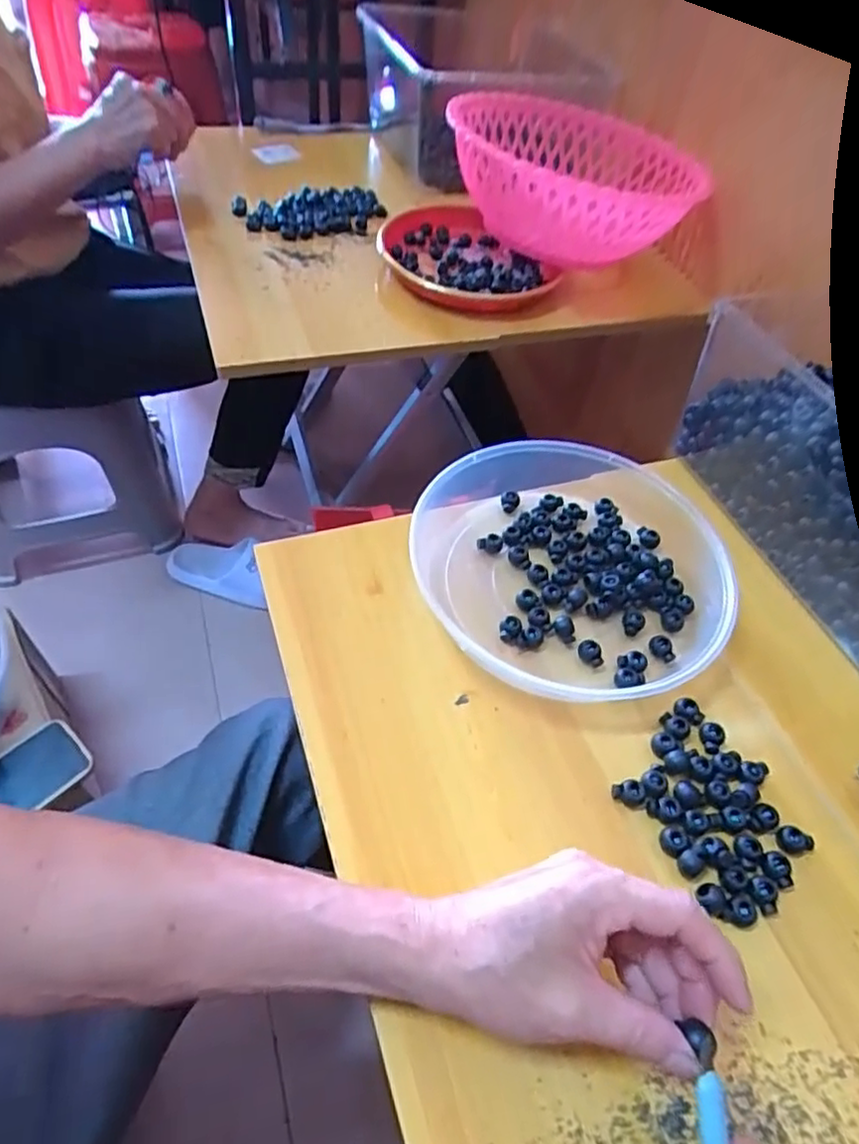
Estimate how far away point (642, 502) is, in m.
0.46
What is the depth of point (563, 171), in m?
0.74
